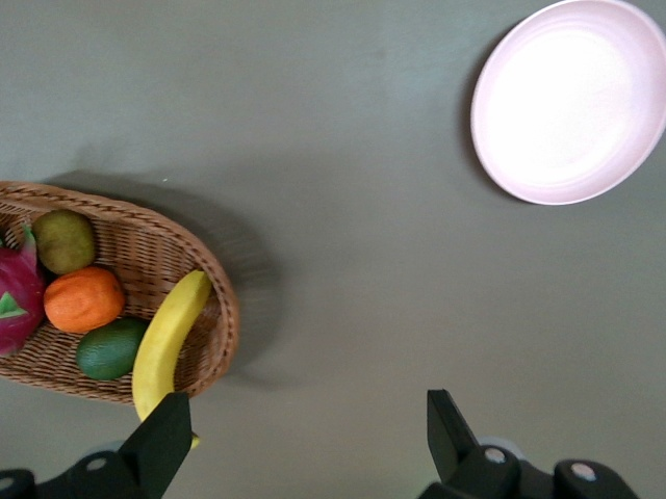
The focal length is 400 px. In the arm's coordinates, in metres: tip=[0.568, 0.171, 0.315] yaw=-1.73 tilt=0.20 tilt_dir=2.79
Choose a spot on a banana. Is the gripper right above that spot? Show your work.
Banana: pixel (181, 307)
Spot straight below the gripper: (333, 219)
Gap right in the image ≈ -0.167 m
Gap up in the image ≈ -0.085 m
Image right, in the arm's axes = (cos(yaw), sin(yaw)) = (cos(-1.73), sin(-1.73)) = (-0.159, -0.987)
Image up, in the arm's axes = (-sin(yaw), cos(yaw)) = (0.987, -0.159)
Move = gap right · image right + gap up · image up = -0.167 · (-0.159, -0.987) + (-0.085) · (0.987, -0.159) = (-0.057, 0.178) m
Target = tip + move = (0.568, 0.171) + (-0.057, 0.178) = (0.511, 0.349) m
Length of the move = √((-0.057)² + 0.178²) = 0.187 m
Lined up (within 0.02 m)? 0.187 ≥ 0.02, so no
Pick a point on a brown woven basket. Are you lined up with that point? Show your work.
Brown woven basket: pixel (147, 248)
Spot straight below the gripper: (333, 219)
Gap right in the image ≈ -0.217 m
Gap up in the image ≈ -0.031 m
Image right, in the arm's axes = (cos(yaw), sin(yaw)) = (cos(-1.73), sin(-1.73)) = (-0.159, -0.987)
Image up, in the arm's axes = (-sin(yaw), cos(yaw)) = (0.987, -0.159)
Move = gap right · image right + gap up · image up = -0.217 · (-0.159, -0.987) + (-0.031) · (0.987, -0.159) = (0.004, 0.219) m
Target = tip + move = (0.568, 0.171) + (0.004, 0.219) = (0.572, 0.390) m
Length of the move = √(0.004² + 0.219²) = 0.219 m
Lined up (within 0.02 m)? 0.219 ≥ 0.02, so no
